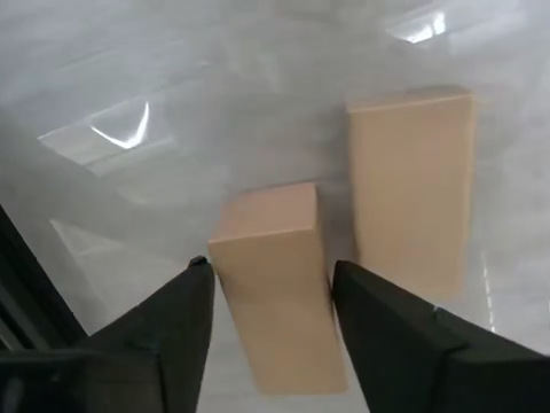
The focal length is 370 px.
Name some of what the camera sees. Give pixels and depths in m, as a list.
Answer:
- pale tan rectangular block (275, 287): 0.105 m

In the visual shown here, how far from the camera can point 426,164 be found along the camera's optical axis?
10.4 centimetres

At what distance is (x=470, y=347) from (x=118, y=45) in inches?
4.64

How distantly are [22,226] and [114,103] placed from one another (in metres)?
0.074

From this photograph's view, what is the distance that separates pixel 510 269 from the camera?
0.132 m

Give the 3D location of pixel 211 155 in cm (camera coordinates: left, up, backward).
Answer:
(2.2, 1.7, -12.4)

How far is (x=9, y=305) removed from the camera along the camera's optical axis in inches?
5.75

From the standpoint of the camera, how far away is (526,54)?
4.02 inches

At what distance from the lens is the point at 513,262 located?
131mm

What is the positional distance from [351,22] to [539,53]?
0.049 m

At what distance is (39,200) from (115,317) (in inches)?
2.49

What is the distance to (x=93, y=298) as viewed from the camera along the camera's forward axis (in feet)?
0.531

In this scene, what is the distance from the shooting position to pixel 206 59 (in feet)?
0.361

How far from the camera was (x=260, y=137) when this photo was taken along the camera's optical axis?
0.119m

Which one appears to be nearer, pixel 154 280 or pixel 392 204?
pixel 392 204

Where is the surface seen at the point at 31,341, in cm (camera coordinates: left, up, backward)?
(10.9, -6.0, -15.4)
